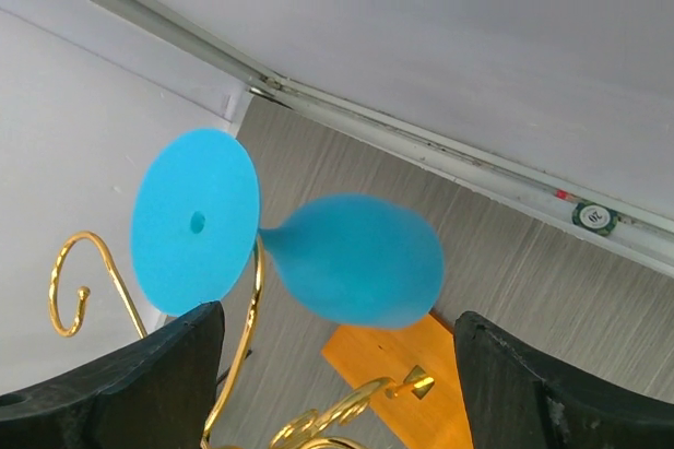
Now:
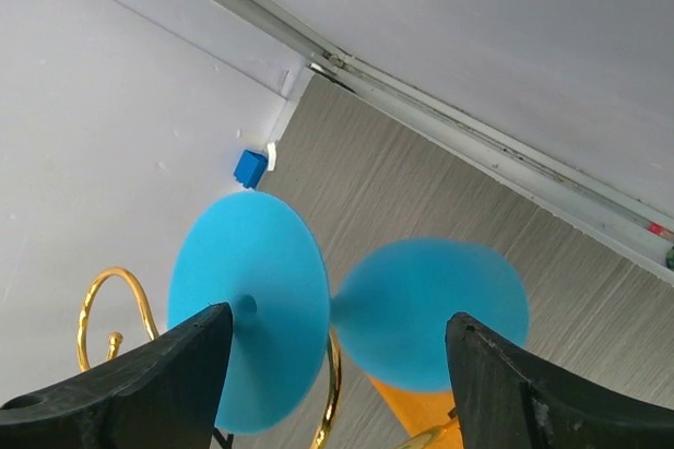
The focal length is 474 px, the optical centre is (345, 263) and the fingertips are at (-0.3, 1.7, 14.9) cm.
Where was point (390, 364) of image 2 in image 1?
[328, 303]
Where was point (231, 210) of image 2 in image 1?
[182, 147]
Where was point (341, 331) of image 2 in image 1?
[277, 259]
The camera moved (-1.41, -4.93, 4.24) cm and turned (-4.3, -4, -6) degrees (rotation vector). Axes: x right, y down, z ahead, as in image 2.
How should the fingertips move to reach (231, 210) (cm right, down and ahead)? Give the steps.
In image 1: (182, 147)
Lens distortion: small
Corrected for the turn = (182, 147) rotated by (4.3, 4, 6) degrees = (230, 96)
Parallax in y = 96 - 210 = -114 px
Pixels from centre = 96 - 263 = -167 px
Depth = (focal length × move down - pixels from centre × move ahead) / parallax = (474 × (-4.93) - (-167) × 4.24) / (-114) = (-2336.82 - (-708.08)) / (-114) = -1628.74 / (-114) = 14.3 cm
Right of the camera = (x - centre x) × depth / focal length = (231 - 345) × 14.3 / 474 = -3.4 cm
Down from the camera = (y - centre y) × depth / focal length = (210 - 263) × 14.3 / 474 = -1.6 cm
From the fingertips = (right, down, depth) - fingertips = (-3.4, -1.6, 14.3) - (-0.3, 1.7, 14.9) = (-3.1, -3.3, -0.6) cm
Between the fingers? no
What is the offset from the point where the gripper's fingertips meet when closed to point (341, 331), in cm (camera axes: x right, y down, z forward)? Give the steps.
In image 1: (277, 259)
Lens distortion: small
Corrected for the turn = (277, 259) rotated by (4.3, 4, 6) degrees = (313, 218)
Parallax in y = 218 - 331 = -113 px
Pixels from centre = 218 - 263 = -45 px
Depth = (focal length × move down - pixels from centre × move ahead) / parallax = (474 × (-4.93) - (-45) × 4.24) / (-113) = (-2336.82 - (-190.8)) / (-113) = -2146.02 / (-113) = 19.0 cm
Right of the camera = (x - centre x) × depth / focal length = (341 - 345) × 19.0 / 474 = -0.2 cm
Down from the camera = (y - centre y) × depth / focal length = (331 - 263) × 19.0 / 474 = 2.7 cm
From the fingertips = (right, down, depth) - fingertips = (-0.2, 2.7, 19.0) - (-0.3, 1.7, 14.9) = (0.1, 1.0, 4.1) cm
Between the fingers? no
